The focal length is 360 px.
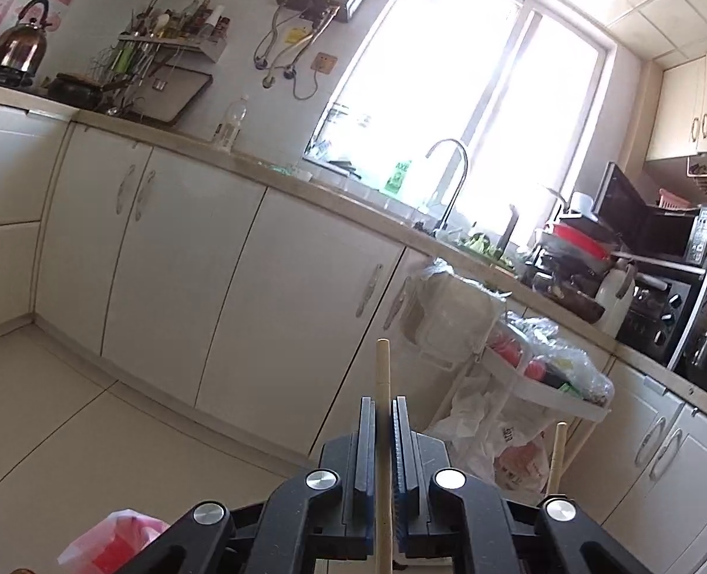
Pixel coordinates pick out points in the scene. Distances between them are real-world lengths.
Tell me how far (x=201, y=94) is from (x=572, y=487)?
6.484 feet

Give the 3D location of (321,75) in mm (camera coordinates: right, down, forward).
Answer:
(-143, -872, 1302)

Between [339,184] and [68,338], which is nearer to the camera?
[68,338]

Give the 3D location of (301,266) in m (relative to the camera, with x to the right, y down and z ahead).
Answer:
(-0.129, -0.052, 0.891)

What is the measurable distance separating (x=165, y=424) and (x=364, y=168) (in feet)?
3.905

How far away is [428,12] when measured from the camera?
1335 millimetres

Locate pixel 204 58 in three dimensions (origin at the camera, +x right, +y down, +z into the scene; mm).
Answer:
(-659, -1007, 1251)

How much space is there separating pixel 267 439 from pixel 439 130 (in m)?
1.359

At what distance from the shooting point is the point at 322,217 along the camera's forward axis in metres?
0.869

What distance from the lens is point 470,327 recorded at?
0.749 m

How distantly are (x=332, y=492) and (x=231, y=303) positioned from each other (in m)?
0.896

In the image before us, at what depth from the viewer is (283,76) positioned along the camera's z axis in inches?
50.90

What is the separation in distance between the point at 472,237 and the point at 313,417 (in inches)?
27.58

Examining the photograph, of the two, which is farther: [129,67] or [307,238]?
[129,67]

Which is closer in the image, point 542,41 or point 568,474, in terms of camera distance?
point 568,474

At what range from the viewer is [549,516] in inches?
2.22

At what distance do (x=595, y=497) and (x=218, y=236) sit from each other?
4.089ft

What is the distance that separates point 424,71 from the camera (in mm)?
1382

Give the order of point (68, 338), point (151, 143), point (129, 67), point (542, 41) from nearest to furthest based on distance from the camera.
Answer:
point (151, 143) < point (68, 338) < point (129, 67) < point (542, 41)

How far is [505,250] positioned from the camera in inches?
54.70

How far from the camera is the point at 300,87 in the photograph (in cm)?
130.7

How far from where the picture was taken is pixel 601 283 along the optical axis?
3.590ft

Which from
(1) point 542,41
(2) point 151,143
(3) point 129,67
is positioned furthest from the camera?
(1) point 542,41
